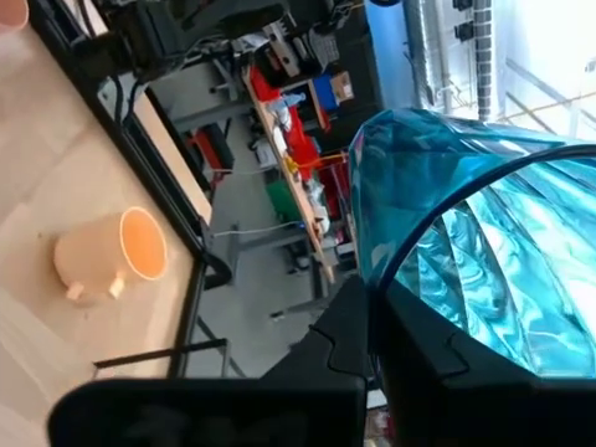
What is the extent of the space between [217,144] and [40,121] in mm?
2230

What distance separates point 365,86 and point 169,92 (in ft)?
8.08

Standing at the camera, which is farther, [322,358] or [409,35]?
[409,35]

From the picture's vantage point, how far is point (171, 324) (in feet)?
2.09

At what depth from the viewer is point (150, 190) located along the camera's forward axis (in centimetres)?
68.2

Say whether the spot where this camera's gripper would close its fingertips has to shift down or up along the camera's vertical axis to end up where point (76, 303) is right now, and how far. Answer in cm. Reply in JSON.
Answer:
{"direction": "down", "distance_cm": 7.0}

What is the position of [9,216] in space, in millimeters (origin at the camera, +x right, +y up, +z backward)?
(-282, 7, -414)

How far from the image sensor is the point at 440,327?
7.2 centimetres

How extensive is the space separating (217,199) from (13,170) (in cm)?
276.7

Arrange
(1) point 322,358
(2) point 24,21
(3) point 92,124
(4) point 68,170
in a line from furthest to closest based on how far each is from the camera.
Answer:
(3) point 92,124 > (4) point 68,170 > (2) point 24,21 > (1) point 322,358

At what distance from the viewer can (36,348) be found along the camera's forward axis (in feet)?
1.15

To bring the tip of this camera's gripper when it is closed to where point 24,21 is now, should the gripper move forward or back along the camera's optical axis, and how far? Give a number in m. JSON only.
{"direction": "forward", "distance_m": 0.209}

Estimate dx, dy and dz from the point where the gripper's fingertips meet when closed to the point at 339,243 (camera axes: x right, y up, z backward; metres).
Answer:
(0.312, -0.142, -3.023)

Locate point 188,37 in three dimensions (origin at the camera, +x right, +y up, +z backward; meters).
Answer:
(-0.144, 0.245, -0.541)

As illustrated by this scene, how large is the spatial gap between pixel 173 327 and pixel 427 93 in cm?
502.9

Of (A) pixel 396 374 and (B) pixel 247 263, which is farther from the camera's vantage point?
(B) pixel 247 263

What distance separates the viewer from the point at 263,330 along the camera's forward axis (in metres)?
3.60

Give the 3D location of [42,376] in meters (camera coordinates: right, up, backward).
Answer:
(-0.211, -0.128, -0.348)

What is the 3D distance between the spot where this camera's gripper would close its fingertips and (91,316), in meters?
0.46

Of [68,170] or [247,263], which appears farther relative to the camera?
[247,263]

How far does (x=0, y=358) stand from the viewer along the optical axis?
31.8cm

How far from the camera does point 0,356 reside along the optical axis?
0.32 metres

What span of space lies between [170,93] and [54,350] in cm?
276.8

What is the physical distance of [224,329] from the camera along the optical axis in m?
2.83

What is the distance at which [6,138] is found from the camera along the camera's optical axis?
17.34 inches

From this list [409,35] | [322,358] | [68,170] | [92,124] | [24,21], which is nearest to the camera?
[322,358]

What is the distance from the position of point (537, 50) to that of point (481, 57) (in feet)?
2.08
